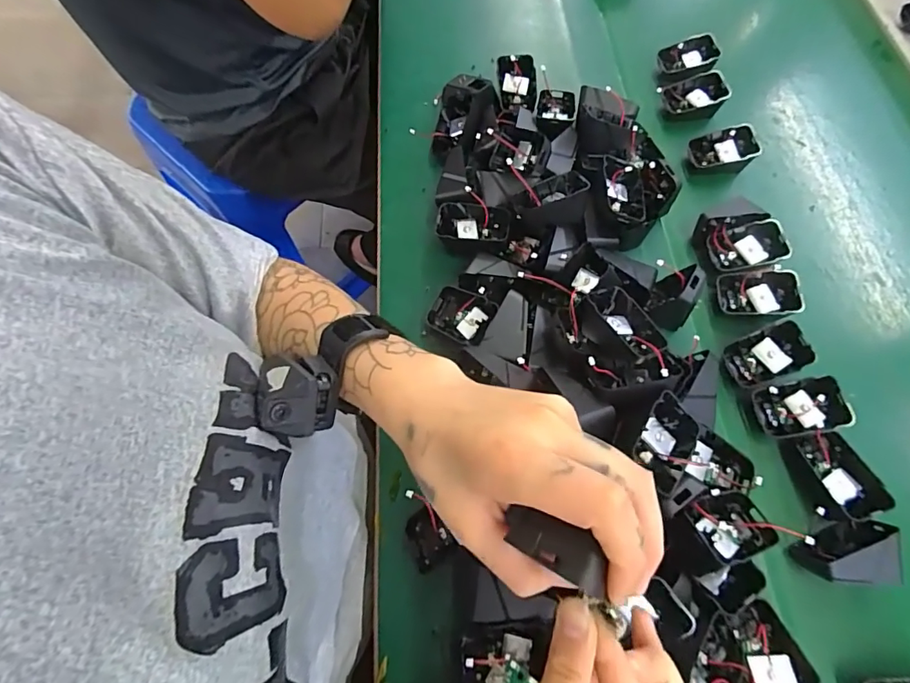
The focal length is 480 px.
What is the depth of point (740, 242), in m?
0.468
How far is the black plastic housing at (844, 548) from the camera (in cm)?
37.2
